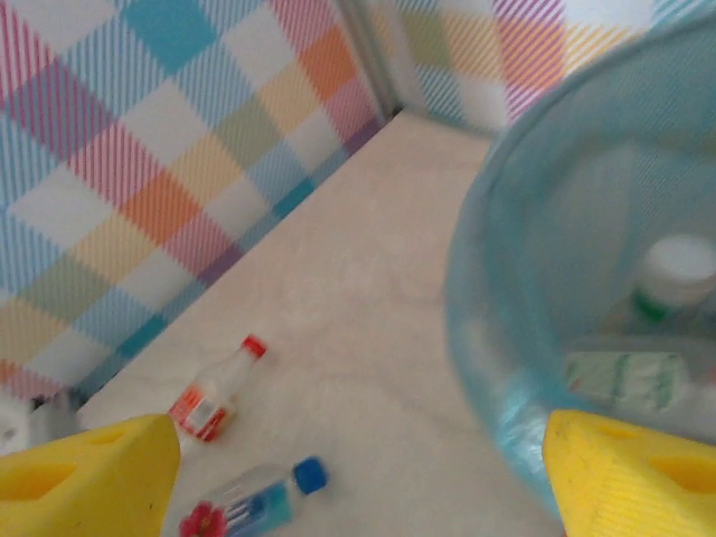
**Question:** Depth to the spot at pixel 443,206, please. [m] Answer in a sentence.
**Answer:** From the viewpoint of this photo, the spot at pixel 443,206 is 0.593 metres away.

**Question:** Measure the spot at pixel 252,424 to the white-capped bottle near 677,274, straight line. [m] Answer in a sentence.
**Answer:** The real-world distance between the spot at pixel 252,424 and the white-capped bottle near 677,274 is approximately 0.441 metres.

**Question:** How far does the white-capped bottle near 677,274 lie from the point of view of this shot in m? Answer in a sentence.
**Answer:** The camera is separated from the white-capped bottle near 677,274 by 0.287 metres.

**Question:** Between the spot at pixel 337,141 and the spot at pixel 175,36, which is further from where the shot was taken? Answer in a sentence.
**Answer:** Of the spot at pixel 175,36 and the spot at pixel 337,141, the more remote from the camera is the spot at pixel 337,141.

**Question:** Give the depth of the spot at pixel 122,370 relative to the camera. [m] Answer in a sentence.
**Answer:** Looking through the camera, the spot at pixel 122,370 is about 0.659 metres away.

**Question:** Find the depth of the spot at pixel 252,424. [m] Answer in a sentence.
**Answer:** The spot at pixel 252,424 is at a depth of 0.515 metres.

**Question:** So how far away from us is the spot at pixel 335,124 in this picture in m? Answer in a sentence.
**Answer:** The camera is separated from the spot at pixel 335,124 by 0.765 metres.

